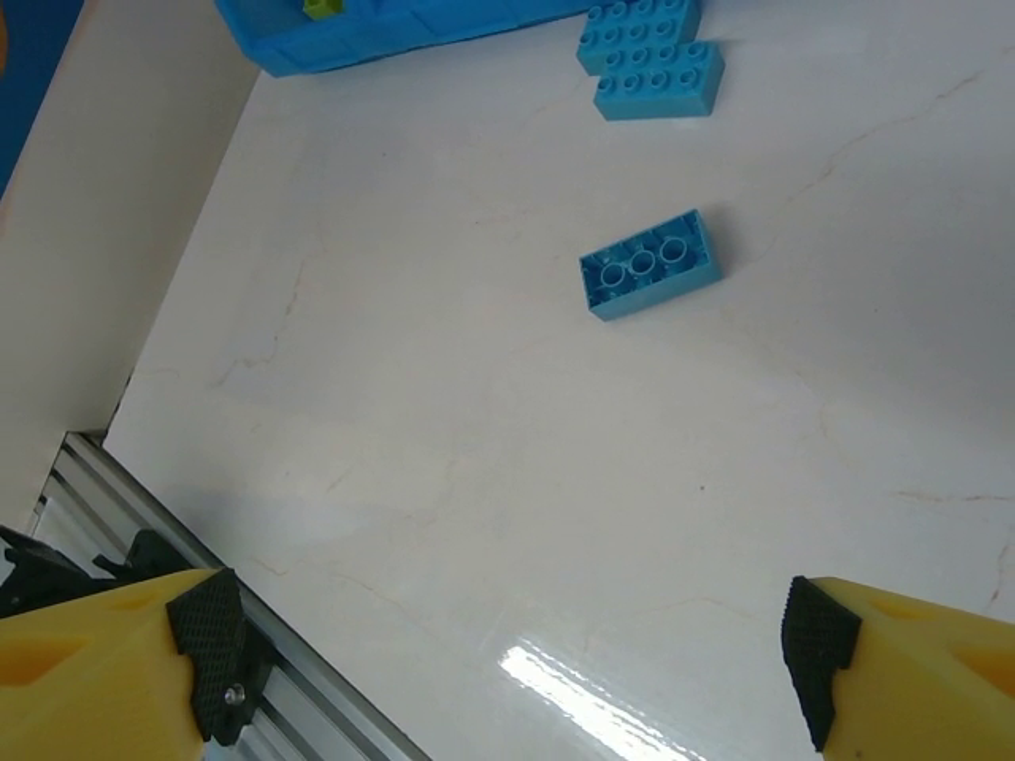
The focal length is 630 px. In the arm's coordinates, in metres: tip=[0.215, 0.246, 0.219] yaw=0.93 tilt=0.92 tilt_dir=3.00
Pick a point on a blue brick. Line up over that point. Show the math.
Blue brick: at (663, 262)
Spot straight below the gripper: (771, 587)
Error right in the image ≈ -0.029 m
Error up in the image ≈ 0.151 m
Image right, in the arm's axes = (cos(yaw), sin(yaw)) = (cos(0.93), sin(0.93)) = (0.598, 0.802)
Image up, in the arm's axes = (-sin(yaw), cos(yaw)) = (-0.802, 0.598)
Move = error right · image right + error up · image up = -0.029 · (0.598, 0.802) + 0.151 · (-0.802, 0.598) = (-0.138, 0.067) m
Goal = tip + move = (0.215, 0.246) + (-0.138, 0.067) = (0.077, 0.313) m
Length of the move = √((-0.138)² + 0.067²) = 0.153 m
Already lined up (within 0.02 m)? 0.153 ≥ 0.02, so no
